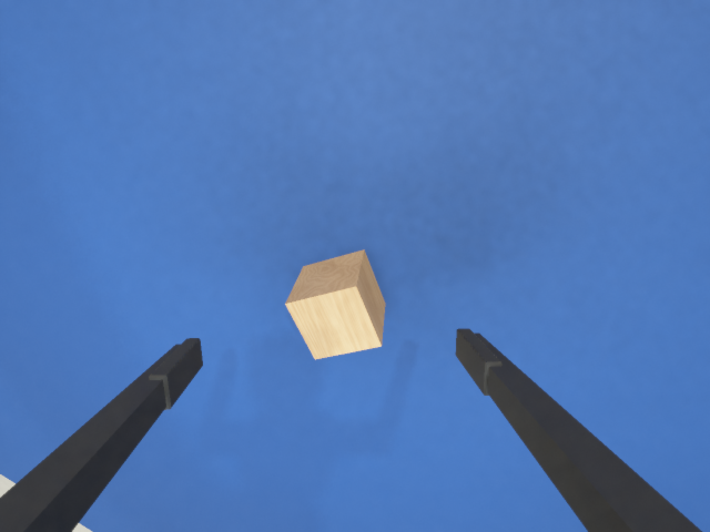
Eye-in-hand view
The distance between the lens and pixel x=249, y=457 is 29 cm.
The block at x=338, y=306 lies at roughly 16 cm from the camera.
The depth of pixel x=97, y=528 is 38 cm.
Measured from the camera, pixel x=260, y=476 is 30 cm away.
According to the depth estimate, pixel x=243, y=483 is 31 cm from the camera.
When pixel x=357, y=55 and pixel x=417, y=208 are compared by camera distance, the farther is pixel x=417, y=208.
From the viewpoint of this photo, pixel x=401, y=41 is 14 cm away.
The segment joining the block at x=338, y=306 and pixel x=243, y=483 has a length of 23 cm.
